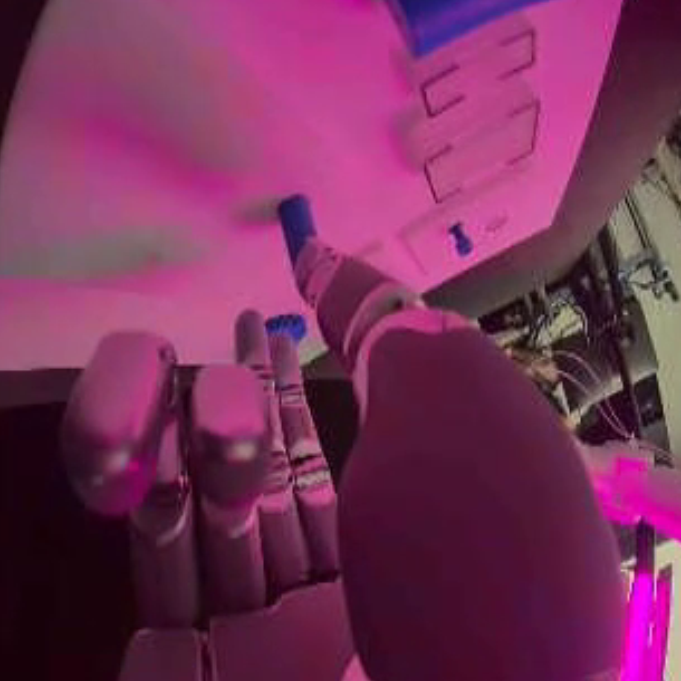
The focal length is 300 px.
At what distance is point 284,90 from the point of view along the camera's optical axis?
10.5 centimetres

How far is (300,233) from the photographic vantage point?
13.8cm

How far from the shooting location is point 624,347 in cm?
48.3

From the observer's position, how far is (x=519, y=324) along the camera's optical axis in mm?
1387

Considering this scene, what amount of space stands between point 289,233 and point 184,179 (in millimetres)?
51

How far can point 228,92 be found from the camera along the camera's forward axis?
0.317 feet

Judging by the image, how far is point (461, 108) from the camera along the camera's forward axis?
12.1 centimetres

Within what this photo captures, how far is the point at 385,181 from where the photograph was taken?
0.567 ft

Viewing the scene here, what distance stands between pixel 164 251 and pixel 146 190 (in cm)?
3.8

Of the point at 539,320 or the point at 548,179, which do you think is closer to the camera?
the point at 548,179

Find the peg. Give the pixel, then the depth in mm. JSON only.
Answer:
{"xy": [298, 228], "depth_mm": 139}

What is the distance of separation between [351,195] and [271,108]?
0.073m

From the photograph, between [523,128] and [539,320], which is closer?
[523,128]

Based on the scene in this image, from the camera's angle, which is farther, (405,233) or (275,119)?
(405,233)

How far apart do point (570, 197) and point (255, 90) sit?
1.048 feet

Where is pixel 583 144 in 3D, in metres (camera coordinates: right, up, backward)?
(0.188, 0.136, -0.178)

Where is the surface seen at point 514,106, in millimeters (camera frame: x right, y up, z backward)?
(82, 97, -120)

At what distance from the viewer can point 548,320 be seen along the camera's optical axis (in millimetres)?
1176
